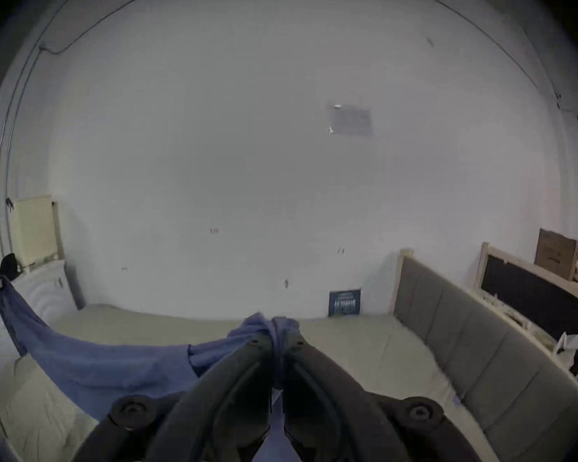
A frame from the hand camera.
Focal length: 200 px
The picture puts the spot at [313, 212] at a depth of 91.4 cm.
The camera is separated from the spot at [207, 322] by 93.7 cm.
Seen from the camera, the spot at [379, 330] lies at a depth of 79.4 cm.
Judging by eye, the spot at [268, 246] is 93.7 cm from the camera.
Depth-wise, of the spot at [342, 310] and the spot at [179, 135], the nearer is the spot at [179, 135].
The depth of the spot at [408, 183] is 89.3 cm.
